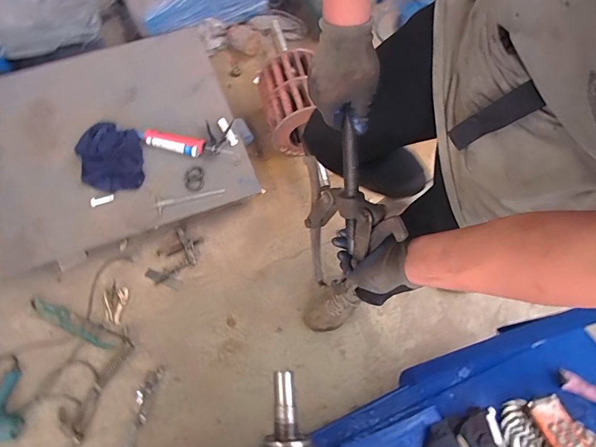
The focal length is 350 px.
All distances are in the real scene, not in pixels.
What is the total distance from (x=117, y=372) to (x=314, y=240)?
866mm

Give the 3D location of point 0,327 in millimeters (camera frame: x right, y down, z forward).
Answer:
(-1037, 364, 1101)

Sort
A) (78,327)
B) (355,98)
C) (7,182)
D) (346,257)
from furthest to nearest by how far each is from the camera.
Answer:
(7,182) → (78,327) → (346,257) → (355,98)

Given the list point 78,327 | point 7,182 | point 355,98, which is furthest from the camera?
point 7,182

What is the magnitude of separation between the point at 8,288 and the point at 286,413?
1.139 meters

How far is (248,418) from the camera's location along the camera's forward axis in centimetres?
109.9

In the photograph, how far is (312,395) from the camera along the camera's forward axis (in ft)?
3.730

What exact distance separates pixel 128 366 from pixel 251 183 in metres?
0.763

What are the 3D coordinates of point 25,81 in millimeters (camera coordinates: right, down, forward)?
(-1147, -597, 1339)

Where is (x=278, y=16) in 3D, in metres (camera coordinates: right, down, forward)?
(-0.110, -1.062, 1.778)

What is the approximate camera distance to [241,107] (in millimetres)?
1599

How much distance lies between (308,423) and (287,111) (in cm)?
107.9

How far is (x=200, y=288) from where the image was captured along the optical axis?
1235mm

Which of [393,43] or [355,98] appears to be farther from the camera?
[393,43]

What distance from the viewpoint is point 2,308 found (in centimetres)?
111.9

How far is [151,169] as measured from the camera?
127.9 centimetres

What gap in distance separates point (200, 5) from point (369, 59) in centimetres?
147.0

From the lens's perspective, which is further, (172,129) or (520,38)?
(172,129)

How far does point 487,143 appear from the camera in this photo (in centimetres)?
50.1

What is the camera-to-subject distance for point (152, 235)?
1285 mm

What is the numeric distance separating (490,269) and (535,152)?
16.7cm

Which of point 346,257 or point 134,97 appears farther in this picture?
point 134,97

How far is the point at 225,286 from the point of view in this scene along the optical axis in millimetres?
1247
